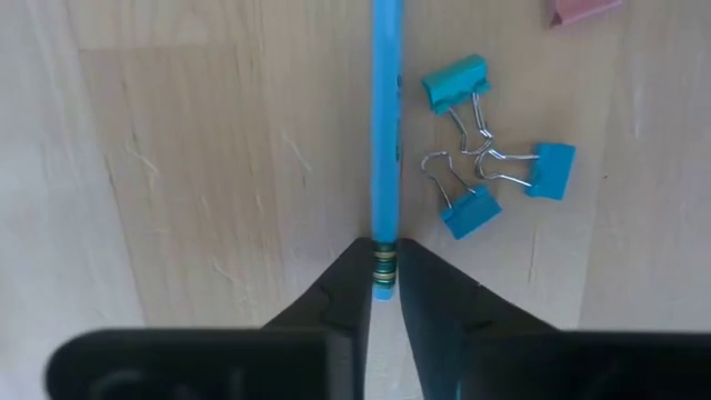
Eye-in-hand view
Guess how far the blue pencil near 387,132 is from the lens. approximately 9.0 centimetres
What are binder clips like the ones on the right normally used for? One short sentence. They hold loose sheets of paper together.
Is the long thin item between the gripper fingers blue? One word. Yes
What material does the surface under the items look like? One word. Wood
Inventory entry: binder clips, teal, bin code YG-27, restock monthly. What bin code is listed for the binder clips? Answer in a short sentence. The bin code listed is YG-27.
